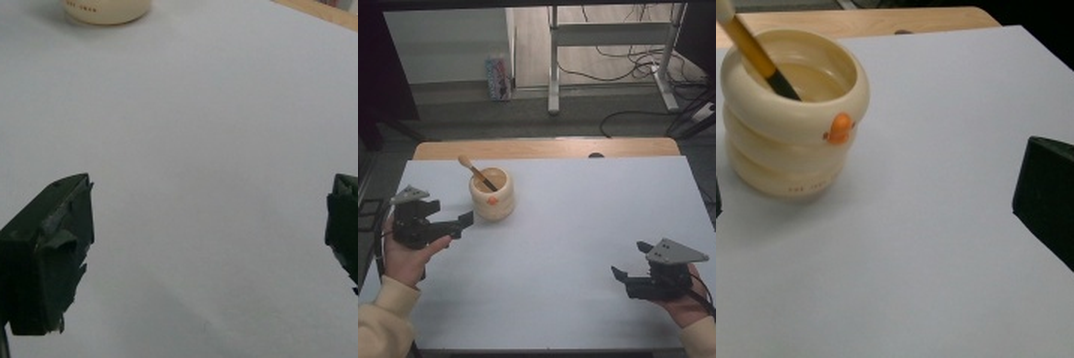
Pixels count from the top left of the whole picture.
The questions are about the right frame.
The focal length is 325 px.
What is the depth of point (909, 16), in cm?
55.8
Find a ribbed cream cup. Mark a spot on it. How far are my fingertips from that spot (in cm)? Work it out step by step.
Where the fingertips would meet: at (863, 164), depth ~ 10.8 cm
Ribbed cream cup: at (792, 112), depth ~ 19.2 cm
Ahead = object depth - fingertip depth = 19.2 - 10.8 = 8.4 cm
Right of the fingertips ~ -3.8 cm
Down from the fingertips ~ -3.5 cm
Distance = sqrt(ahead**2 + right**2 + down**2) = sqrt(8.4**2 + (-3.8)**2 + (-3.5)**2) = 9.9 cm
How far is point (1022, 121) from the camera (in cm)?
42.4
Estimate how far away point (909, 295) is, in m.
0.247
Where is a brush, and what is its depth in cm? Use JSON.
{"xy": [747, 47], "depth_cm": 17.4}
